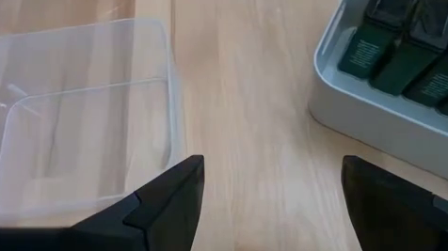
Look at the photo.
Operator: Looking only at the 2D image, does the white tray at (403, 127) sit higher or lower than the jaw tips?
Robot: Higher
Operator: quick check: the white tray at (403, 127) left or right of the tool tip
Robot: Right
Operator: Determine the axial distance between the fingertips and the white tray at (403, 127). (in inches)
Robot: 4.2in
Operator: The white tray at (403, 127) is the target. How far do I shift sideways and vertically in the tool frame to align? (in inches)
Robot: 4.1in to the right; 1.2in down
